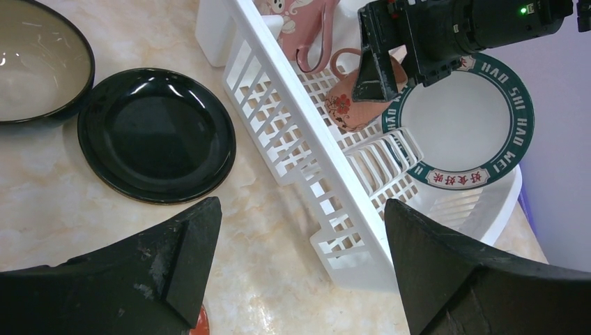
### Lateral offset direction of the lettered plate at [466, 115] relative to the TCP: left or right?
right

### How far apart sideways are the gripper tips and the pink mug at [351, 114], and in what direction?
right 2.8 inches

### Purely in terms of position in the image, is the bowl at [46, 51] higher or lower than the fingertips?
higher

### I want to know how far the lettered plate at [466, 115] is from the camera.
about 16.6 inches

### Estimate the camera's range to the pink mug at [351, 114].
about 16.9 inches

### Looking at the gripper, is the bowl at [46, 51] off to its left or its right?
left

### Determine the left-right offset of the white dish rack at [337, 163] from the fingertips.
right 1.2 inches

